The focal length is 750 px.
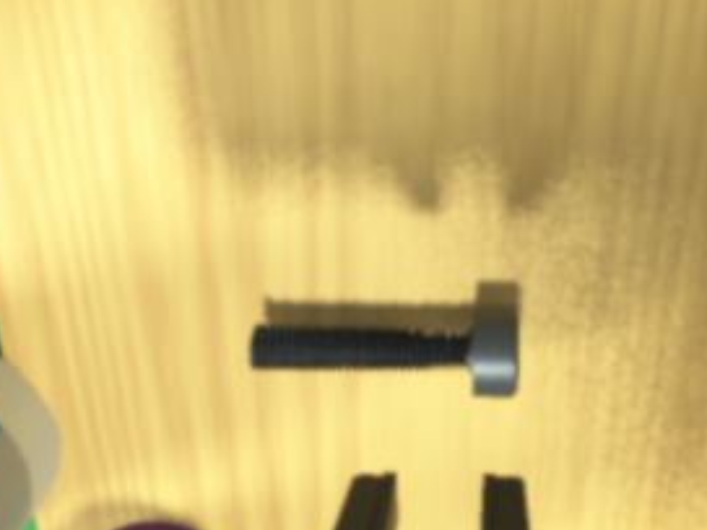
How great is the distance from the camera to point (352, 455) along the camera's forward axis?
23.1 cm

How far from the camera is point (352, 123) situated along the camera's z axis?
183 millimetres

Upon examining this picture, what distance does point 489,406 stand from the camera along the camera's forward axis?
21.6 cm

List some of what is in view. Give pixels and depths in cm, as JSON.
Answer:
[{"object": "bolt", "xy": [401, 349], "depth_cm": 19.5}]

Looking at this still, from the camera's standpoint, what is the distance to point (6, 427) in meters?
0.224

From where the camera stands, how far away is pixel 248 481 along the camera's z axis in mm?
241

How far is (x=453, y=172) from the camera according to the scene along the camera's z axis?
0.185 meters

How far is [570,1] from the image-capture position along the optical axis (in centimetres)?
16.0

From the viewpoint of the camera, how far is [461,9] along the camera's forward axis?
165 millimetres
